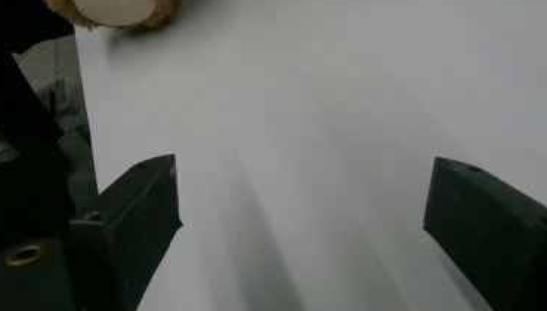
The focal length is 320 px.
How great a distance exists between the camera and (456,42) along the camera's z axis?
17.3cm

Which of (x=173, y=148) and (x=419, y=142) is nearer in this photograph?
(x=419, y=142)

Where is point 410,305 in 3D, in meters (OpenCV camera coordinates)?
(0.049, 0.053, 0.115)

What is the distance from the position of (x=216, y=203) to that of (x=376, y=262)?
0.241 ft

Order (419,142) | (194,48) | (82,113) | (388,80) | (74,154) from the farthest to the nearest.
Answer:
(82,113) > (74,154) > (194,48) > (388,80) > (419,142)

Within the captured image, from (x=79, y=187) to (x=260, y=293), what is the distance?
218 millimetres

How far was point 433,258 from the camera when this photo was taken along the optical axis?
4.79 inches

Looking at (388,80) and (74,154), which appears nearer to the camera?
(388,80)

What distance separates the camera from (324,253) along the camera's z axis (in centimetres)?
13.0

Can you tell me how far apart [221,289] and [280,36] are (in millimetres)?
151

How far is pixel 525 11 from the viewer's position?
0.175m

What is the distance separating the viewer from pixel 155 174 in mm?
83

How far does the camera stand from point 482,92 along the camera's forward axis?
0.154m

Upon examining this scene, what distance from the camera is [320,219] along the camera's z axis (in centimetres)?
13.8

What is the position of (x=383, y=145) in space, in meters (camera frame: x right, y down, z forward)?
(0.051, -0.005, 0.150)

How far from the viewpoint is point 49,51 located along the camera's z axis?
1455 millimetres

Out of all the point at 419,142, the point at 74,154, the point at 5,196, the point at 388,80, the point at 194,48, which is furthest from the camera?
the point at 74,154

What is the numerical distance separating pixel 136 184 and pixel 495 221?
8.3cm

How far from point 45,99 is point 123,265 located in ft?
4.905

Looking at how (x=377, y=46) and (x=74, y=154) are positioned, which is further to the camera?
(x=74, y=154)

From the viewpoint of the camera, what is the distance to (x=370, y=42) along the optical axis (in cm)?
18.6

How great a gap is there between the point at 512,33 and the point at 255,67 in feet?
0.460

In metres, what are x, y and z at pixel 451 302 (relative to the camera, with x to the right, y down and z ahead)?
(0.062, 0.051, 0.113)
